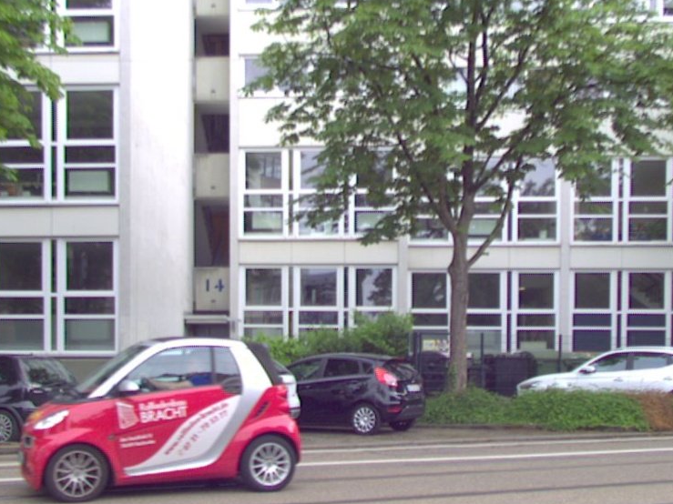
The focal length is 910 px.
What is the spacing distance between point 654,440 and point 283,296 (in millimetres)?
15652

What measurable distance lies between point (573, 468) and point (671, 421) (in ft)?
23.3

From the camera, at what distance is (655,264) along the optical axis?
101 feet

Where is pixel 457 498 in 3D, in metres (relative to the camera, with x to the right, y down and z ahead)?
(1.16, 2.30, 8.57)

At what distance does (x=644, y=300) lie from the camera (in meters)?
32.9

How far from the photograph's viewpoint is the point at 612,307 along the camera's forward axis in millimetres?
30729

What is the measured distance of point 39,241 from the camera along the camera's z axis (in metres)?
22.8

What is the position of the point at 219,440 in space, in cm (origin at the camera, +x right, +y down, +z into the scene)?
(-114, 177, 861)

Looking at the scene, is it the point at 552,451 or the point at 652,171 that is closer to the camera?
the point at 552,451

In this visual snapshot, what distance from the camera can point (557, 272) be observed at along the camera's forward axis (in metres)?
30.9

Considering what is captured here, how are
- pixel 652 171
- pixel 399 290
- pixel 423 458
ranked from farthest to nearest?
pixel 652 171 > pixel 399 290 > pixel 423 458

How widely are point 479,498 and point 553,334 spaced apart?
2411 centimetres

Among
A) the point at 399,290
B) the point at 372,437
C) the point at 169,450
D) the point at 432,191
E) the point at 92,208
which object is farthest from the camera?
the point at 399,290

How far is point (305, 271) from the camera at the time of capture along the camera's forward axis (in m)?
29.6

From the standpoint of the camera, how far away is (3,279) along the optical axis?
28209mm

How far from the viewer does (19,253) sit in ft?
86.5

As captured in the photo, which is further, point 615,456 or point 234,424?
point 615,456

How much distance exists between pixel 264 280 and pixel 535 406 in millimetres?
18745

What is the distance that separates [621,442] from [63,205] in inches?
573

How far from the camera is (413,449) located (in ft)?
45.0

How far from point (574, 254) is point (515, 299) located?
7.91 ft

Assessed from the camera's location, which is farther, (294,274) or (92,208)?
(294,274)

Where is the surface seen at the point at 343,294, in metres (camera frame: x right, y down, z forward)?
(0.25, 1.34, 29.48)
